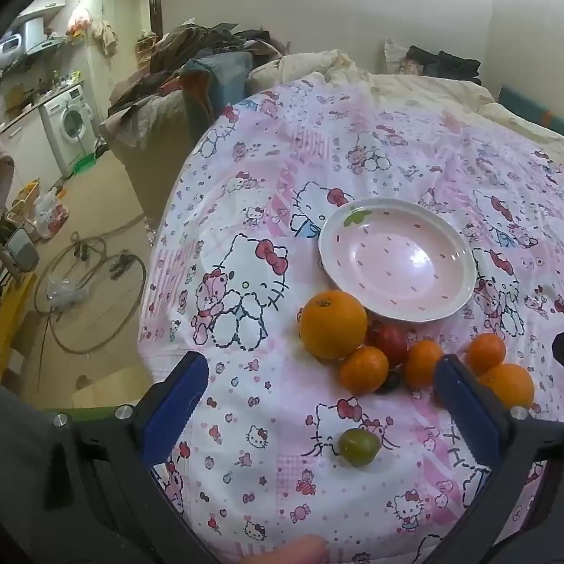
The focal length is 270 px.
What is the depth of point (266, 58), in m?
0.691
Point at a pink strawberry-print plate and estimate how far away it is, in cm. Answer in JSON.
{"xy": [387, 251], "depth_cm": 33.9}
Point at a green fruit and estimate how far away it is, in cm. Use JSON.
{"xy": [358, 445], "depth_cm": 17.0}
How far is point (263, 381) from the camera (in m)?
0.210
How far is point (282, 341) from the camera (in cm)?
24.0
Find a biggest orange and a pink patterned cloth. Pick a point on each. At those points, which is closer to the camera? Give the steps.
Biggest orange: pixel (332, 320), depth ≈ 21.8 cm
Pink patterned cloth: pixel (254, 474), depth ≈ 15.8 cm
Depths: 15.8 < 21.8
Closer to the camera: pink patterned cloth
